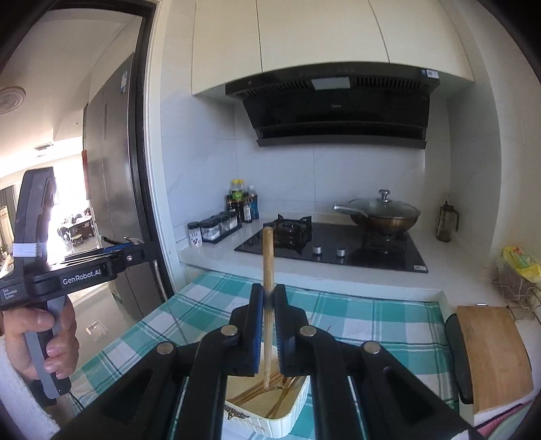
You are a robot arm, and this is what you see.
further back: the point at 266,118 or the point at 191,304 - The point at 266,118
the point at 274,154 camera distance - 1144 millimetres
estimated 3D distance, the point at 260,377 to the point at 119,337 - 443 millimetres
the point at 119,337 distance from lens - 439 millimetres
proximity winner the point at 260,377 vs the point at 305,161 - The point at 260,377
